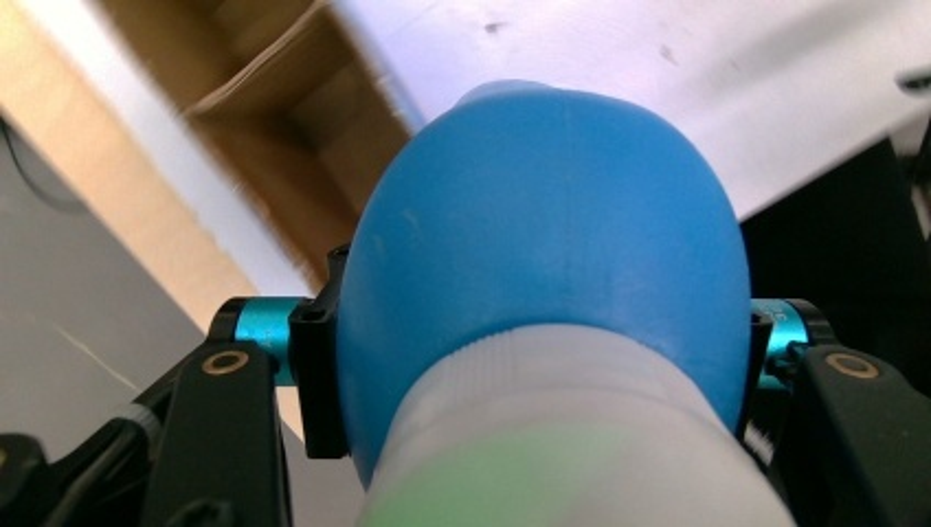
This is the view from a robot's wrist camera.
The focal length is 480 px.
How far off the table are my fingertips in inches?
12.5

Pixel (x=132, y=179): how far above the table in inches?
0.0

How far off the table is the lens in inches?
16.7

